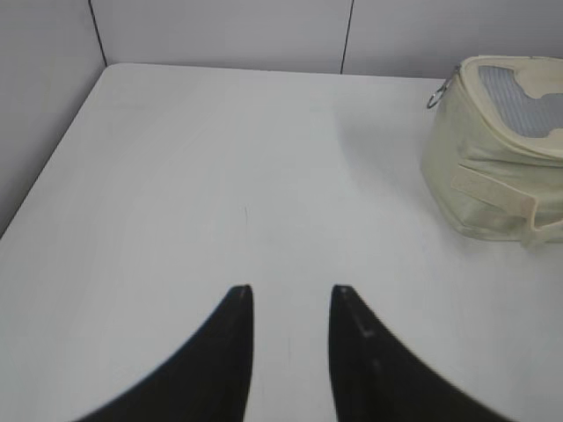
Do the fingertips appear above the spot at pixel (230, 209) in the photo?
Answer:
no
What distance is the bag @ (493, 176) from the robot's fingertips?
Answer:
15.0 inches
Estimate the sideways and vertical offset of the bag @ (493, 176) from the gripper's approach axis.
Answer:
8.1 inches right and 2.4 inches down
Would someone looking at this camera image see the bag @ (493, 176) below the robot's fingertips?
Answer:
no
